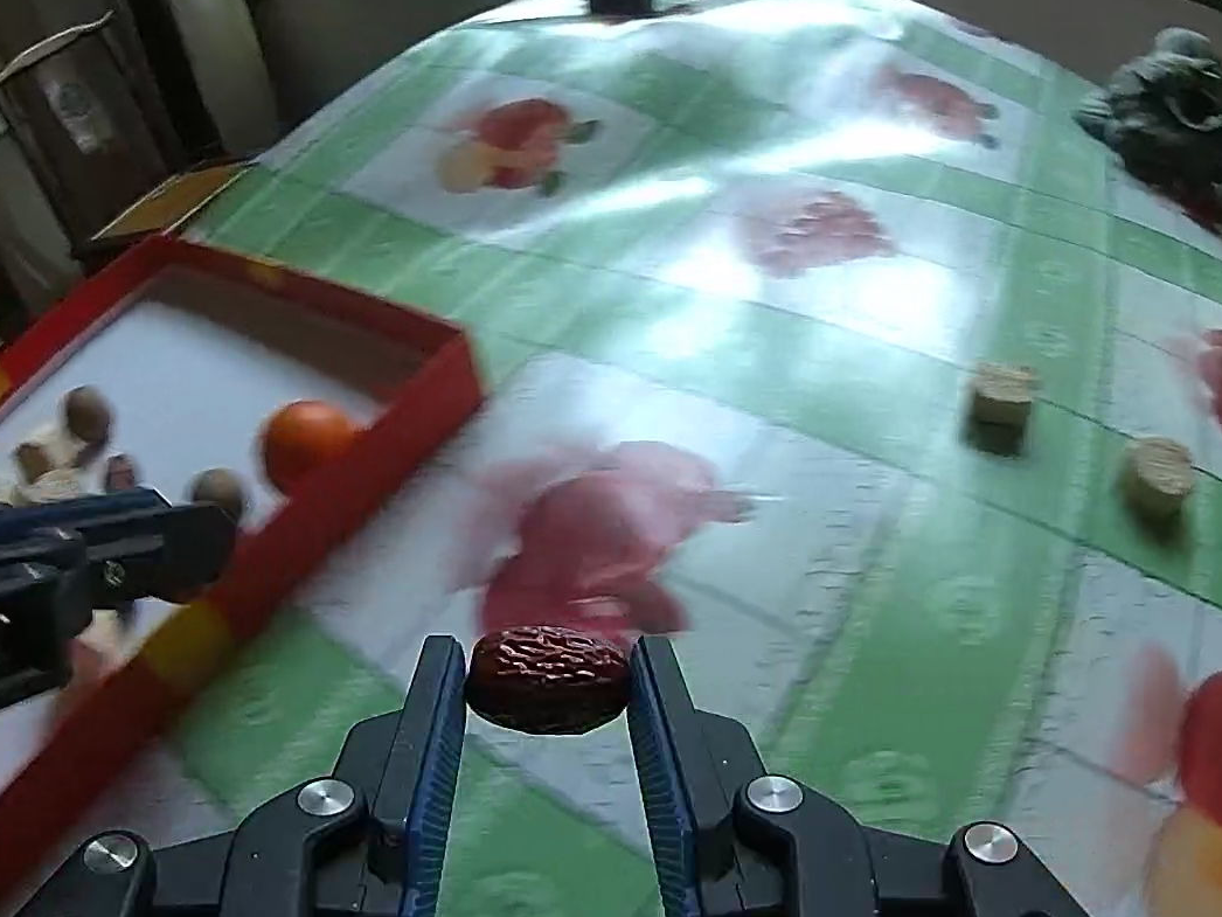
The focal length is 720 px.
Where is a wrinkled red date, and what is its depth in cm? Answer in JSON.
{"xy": [549, 680], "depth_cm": 11.4}
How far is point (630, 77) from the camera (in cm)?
39.7
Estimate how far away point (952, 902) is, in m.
0.057
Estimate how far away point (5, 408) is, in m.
0.325
